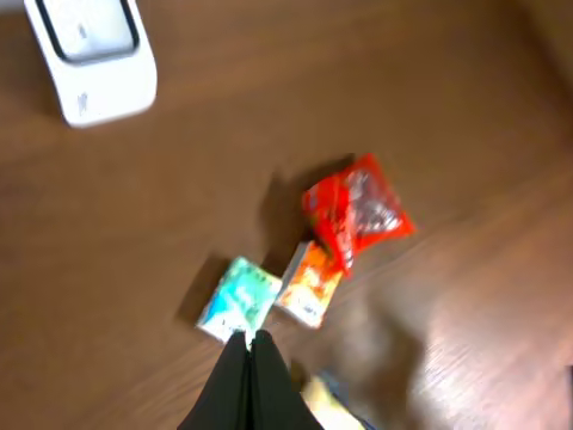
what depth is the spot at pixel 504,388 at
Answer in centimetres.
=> About 51.0 centimetres.
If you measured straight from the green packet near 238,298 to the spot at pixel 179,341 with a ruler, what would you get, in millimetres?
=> Somewhere around 67 millimetres.
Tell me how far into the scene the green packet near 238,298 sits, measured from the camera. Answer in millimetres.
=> I'd say 359 millimetres.
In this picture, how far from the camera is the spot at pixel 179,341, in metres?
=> Close to 0.352 metres.
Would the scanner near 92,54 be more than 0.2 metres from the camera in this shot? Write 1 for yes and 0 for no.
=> 1
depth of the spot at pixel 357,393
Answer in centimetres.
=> About 41.8 centimetres from the camera.
